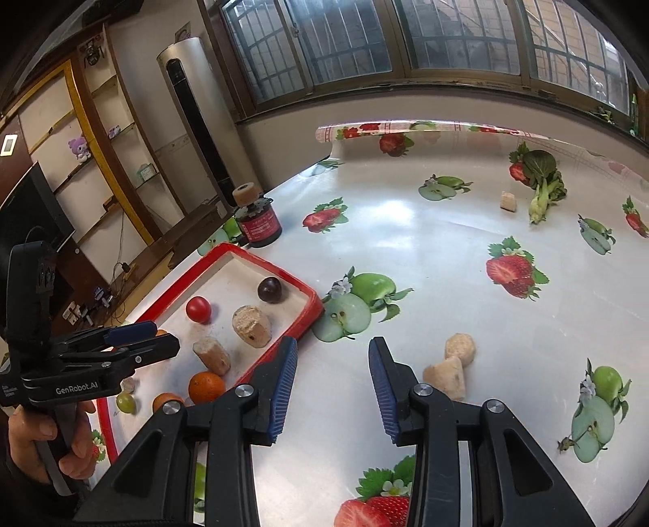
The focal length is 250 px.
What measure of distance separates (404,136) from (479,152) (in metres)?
0.152

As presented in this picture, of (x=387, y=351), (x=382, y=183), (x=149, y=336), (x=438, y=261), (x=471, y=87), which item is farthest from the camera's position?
(x=471, y=87)

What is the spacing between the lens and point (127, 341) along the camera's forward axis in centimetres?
17.3

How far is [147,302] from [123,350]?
0.805 feet

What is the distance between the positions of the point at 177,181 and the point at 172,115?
0.597 m

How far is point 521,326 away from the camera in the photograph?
0.556 feet

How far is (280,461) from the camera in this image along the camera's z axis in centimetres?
15.1

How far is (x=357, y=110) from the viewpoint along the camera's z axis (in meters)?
1.138

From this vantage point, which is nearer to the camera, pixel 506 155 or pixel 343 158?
pixel 506 155

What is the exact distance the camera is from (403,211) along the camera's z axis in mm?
330

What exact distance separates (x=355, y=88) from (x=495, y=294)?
1.361 meters

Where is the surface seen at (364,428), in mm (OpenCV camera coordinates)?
(24, 109, 158)

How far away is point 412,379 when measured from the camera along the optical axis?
86mm

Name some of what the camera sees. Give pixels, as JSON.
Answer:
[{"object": "green leafy vegetable", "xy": [544, 182]}]

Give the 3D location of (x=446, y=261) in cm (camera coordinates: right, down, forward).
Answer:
(12.3, -1.9, 24.6)

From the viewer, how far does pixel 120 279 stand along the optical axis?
145.7cm

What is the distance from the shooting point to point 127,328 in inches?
6.89

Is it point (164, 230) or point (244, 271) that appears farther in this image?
point (164, 230)
